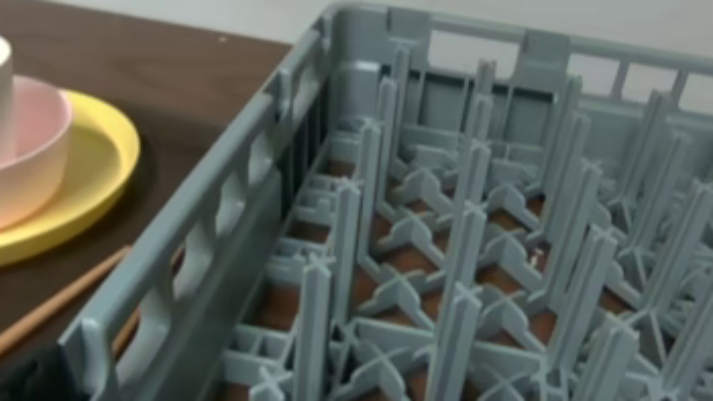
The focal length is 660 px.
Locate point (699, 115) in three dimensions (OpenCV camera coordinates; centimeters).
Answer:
(22.1, -5.5, 41.2)

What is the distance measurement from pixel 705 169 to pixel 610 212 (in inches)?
2.81

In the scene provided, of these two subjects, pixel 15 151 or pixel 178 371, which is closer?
pixel 178 371

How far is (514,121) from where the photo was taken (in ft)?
1.474

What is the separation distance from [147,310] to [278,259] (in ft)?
0.398

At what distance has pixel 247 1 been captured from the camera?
60.8 cm

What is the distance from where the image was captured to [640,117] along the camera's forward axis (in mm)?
438

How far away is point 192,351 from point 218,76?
0.337 meters

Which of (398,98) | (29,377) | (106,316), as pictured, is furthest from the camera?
(398,98)

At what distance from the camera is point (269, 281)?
34.9cm

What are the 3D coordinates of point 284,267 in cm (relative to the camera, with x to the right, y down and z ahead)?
(-3.7, 3.4, 35.0)

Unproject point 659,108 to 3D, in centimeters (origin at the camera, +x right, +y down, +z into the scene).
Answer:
(19.2, -5.8, 40.8)

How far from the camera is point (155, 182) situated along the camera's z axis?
16.60 inches

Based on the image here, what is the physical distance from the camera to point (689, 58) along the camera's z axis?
15.82 inches

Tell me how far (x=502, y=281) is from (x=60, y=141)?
25.6 cm

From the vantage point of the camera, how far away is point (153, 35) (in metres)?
0.615

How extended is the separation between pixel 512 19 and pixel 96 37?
37.2 centimetres

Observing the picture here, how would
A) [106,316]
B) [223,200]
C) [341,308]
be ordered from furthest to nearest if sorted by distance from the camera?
[341,308]
[223,200]
[106,316]

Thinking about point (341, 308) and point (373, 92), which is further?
point (373, 92)

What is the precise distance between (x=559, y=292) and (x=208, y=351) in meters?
0.179

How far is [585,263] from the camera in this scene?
27.9cm

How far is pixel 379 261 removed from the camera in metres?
0.373
